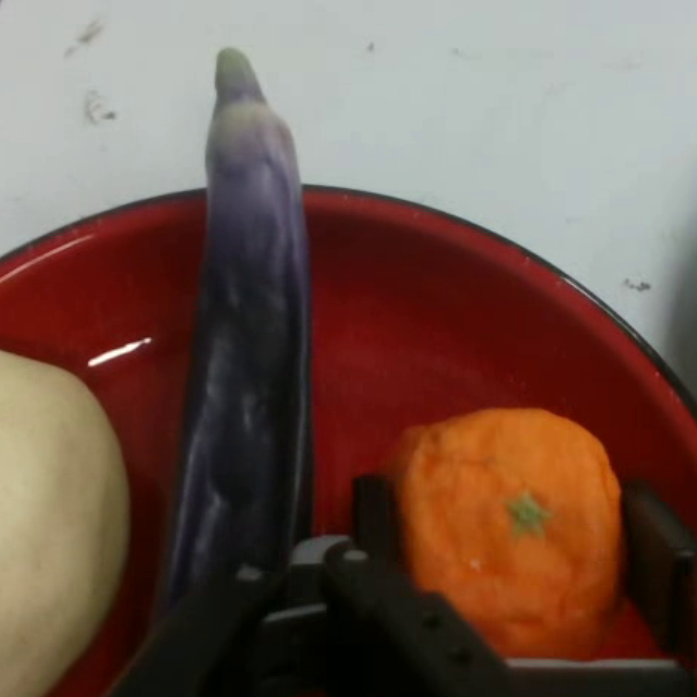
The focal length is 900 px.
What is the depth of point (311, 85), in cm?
31.1
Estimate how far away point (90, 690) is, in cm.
23.0
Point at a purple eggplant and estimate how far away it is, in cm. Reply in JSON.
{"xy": [242, 485], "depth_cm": 20.1}
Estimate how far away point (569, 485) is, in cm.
16.5
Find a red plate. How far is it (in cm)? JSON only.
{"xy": [442, 321], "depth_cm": 25.3}
